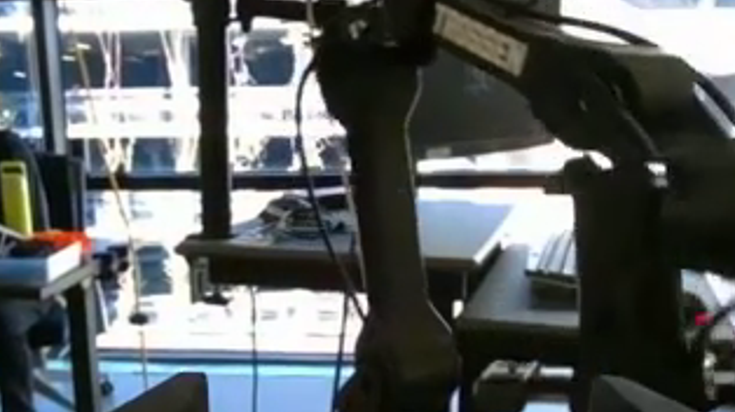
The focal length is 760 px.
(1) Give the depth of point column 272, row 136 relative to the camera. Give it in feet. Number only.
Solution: 10
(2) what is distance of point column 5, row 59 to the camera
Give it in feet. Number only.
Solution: 10
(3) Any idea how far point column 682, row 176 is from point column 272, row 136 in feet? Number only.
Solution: 9
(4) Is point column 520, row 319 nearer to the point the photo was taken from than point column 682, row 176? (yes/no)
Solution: No.
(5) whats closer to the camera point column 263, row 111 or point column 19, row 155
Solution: point column 19, row 155
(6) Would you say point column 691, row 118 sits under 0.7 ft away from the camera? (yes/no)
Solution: No.
